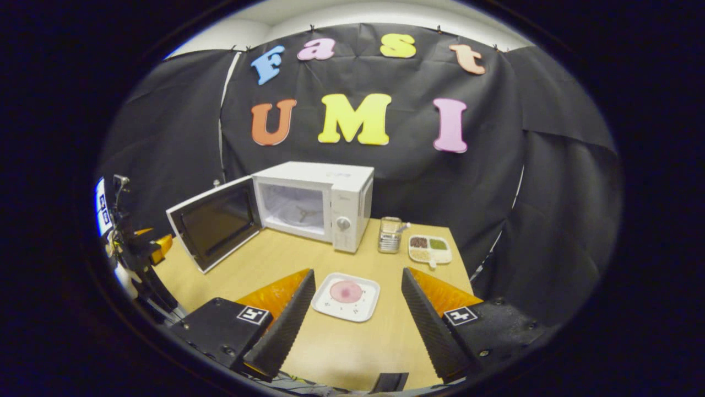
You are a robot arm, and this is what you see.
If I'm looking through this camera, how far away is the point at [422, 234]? 69.7 centimeters
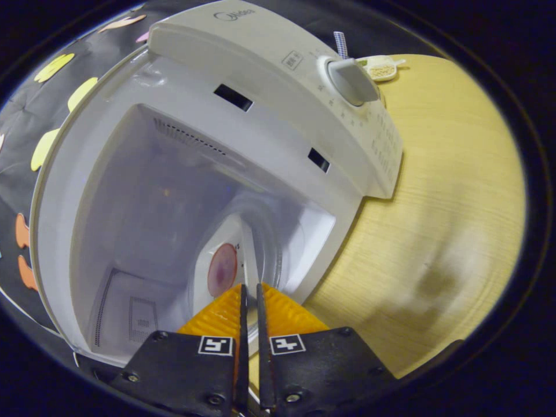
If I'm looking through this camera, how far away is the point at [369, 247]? 17.9 centimeters
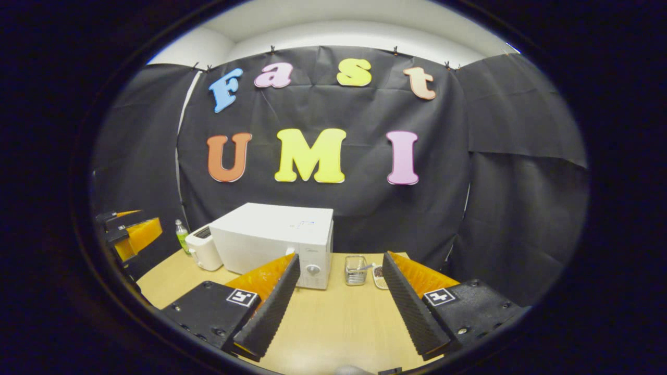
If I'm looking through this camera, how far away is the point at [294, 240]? 44.1 centimeters
